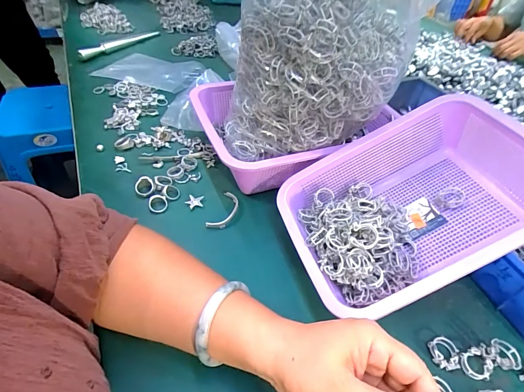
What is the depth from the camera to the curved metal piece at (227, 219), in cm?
42.5
